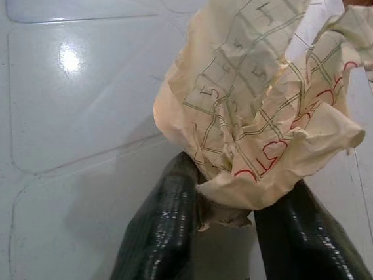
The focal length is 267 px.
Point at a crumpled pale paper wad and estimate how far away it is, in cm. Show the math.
Pixel: (258, 94)
Endpoints: (160, 87), (364, 132)
Size in pixels = sqrt((364 - 160)^2 + (132 - 87)^2) = 209 px
True size ≈ 7.0 cm
Distance = focal length * true size / size in pixels = 267 * 7.0 / 209 = 8.9 cm
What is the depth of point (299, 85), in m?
0.087
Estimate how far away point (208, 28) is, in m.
0.100
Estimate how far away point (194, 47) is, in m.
0.102
